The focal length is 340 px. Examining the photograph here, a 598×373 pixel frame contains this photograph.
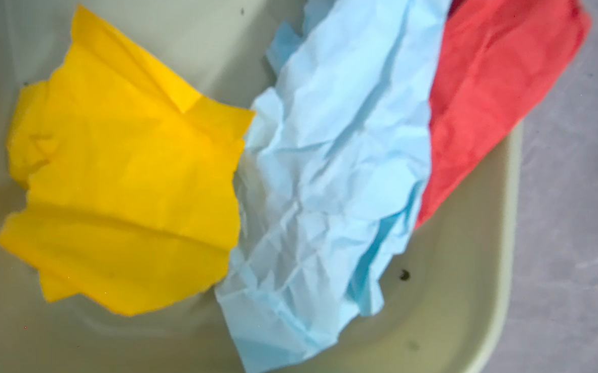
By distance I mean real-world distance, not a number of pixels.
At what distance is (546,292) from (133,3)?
0.481 ft

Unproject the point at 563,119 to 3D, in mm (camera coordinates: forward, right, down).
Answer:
(117, 74, -18)

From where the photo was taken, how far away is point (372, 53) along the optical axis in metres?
0.075

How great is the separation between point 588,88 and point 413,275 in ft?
0.234

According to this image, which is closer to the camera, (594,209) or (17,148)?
(17,148)

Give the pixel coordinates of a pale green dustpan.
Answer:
[129,368]

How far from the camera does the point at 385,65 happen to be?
7.6cm

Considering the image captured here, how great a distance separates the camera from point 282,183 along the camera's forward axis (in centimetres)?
7.4

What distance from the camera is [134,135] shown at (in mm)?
68

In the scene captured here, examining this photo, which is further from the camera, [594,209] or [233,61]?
[594,209]

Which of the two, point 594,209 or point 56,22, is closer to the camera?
point 56,22

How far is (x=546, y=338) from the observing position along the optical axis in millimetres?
127

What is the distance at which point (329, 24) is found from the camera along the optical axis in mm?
72

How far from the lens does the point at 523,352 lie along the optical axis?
126 millimetres

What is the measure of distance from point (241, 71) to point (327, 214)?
0.138 feet

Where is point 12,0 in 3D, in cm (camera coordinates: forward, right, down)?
(7.2, -6.8, -4.2)

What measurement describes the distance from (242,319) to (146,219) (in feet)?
0.105

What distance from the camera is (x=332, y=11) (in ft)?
0.238
